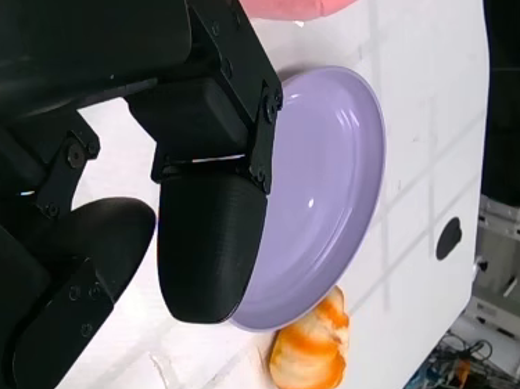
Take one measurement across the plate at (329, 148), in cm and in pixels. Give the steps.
Real size ≈ 20.3 cm
Edge pixels: (291, 321), (346, 70)
Apparent size = √((346 - 291)² + (321 - 70)²) = 257 px
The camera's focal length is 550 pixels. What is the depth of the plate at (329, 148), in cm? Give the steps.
Distance from the camera = focal length · real size / apparent size = 550 · 20.3 / 257 = 43.4 cm
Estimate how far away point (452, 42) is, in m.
0.526
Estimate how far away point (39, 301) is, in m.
0.095
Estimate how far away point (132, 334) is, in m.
0.365
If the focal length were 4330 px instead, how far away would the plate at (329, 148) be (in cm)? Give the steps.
Distance from the camera = focal length · real size / apparent size = 4330 · 20.3 / 257 = 342.0 cm
